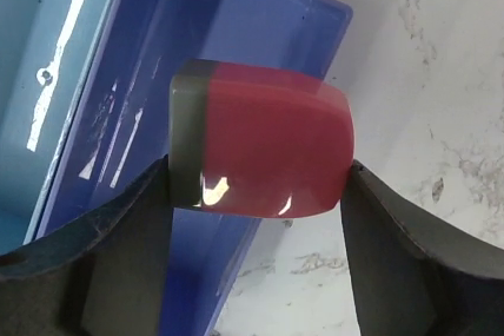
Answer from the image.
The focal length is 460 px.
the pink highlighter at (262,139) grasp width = 5.2 centimetres
